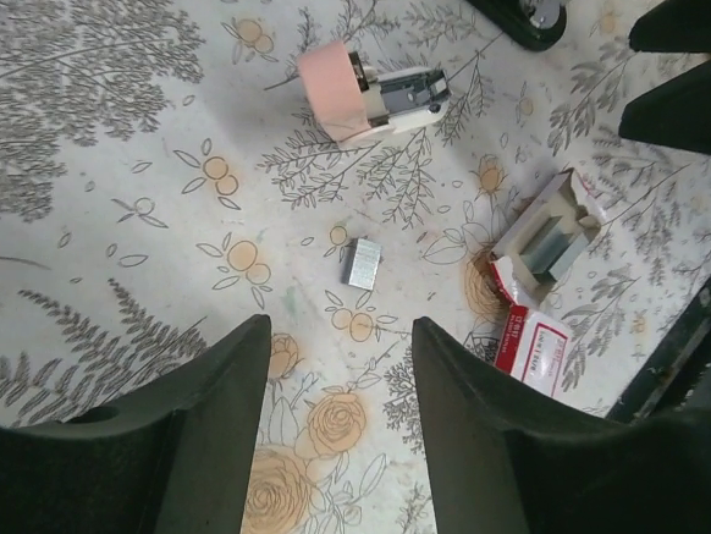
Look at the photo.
Tell me the distance from the camera to the surface at x=210, y=370. No need to be exact.
10 cm
So which is further, the surface at x=97, y=165 or the surface at x=601, y=310?
the surface at x=601, y=310
hey which is further back, the surface at x=1, y=252 or the surface at x=424, y=192
the surface at x=424, y=192
The surface at x=484, y=111 closer than the surface at x=49, y=66?
no
I need the actual distance from the surface at x=210, y=370 to the surface at x=484, y=111, not the on-screen one. No need to be exact.
20 cm
What's the 3D distance the surface at x=424, y=192 to the surface at x=97, y=165? No need to be exact.
14 cm
